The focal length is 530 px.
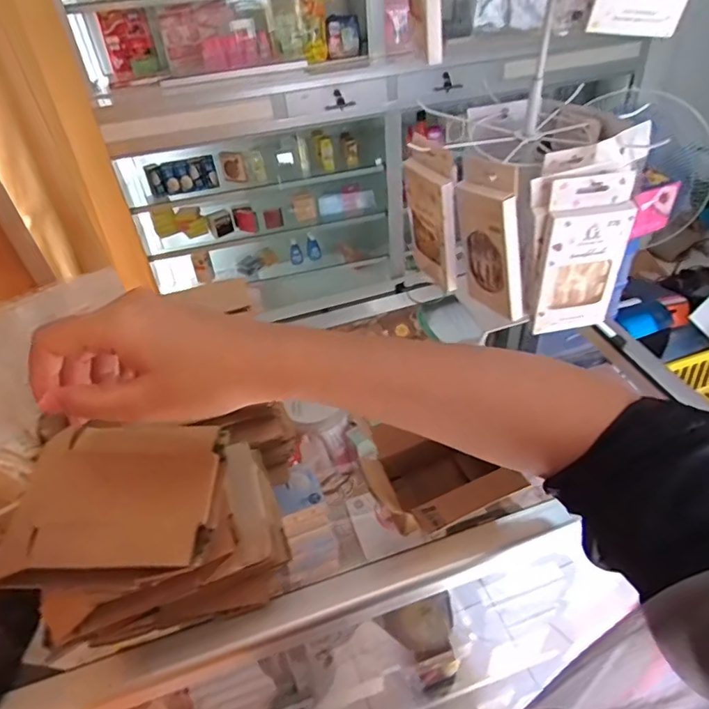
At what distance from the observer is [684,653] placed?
0.264 m

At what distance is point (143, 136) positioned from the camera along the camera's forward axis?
1.775m

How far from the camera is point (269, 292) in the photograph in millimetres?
2135

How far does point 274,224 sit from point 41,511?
5.683 ft

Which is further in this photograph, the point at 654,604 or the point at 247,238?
the point at 247,238

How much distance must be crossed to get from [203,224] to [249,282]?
0.304 metres

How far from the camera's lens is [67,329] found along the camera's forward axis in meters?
0.272

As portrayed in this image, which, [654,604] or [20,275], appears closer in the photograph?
[654,604]

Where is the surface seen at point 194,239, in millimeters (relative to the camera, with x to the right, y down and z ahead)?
(-592, -427, 1959)

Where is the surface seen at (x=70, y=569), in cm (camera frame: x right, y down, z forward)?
(-16.5, 12.5, 30.6)

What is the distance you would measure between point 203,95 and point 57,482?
165.2 centimetres

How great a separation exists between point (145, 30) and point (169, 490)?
73.00 inches

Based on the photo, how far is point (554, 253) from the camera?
0.440 m

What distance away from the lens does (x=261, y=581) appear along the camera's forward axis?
1.317 ft

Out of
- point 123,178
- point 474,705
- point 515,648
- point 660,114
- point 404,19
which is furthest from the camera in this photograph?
point 123,178

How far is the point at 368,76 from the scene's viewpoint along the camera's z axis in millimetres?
1727

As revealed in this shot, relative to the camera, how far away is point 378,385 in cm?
29.9

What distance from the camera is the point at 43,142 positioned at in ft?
3.526

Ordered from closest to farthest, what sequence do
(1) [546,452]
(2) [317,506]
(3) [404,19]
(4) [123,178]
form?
(1) [546,452]
(2) [317,506]
(3) [404,19]
(4) [123,178]

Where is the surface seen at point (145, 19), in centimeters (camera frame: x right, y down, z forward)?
(-68.0, -109.0, 171.7)

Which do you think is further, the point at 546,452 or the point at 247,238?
the point at 247,238

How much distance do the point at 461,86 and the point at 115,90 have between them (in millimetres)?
1116

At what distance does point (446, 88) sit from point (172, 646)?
181.2 centimetres
